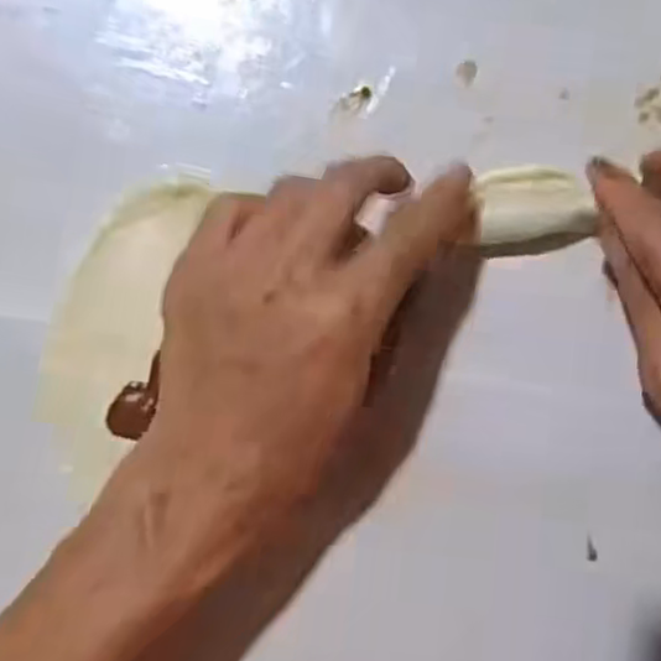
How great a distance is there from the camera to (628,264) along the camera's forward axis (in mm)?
305

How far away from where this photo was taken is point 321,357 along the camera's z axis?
10.90 inches

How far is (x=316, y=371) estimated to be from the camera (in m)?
0.28

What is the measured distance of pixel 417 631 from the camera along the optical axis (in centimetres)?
45.3

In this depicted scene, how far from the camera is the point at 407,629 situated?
0.45 metres

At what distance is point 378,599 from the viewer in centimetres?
46.0

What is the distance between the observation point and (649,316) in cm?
29.9

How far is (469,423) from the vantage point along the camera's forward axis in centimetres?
46.3
